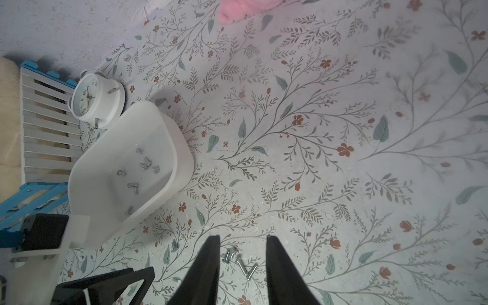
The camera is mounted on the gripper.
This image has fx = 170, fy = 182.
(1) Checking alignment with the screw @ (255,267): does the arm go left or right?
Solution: right
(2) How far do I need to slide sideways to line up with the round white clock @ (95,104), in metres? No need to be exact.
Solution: left: 0.31
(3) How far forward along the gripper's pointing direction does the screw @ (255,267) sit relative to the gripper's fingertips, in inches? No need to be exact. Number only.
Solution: 3
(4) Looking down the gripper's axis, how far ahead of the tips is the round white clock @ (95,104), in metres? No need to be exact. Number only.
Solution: 0.29
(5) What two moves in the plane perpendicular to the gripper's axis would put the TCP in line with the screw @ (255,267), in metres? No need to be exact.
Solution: right: 0.02, down: 0.17
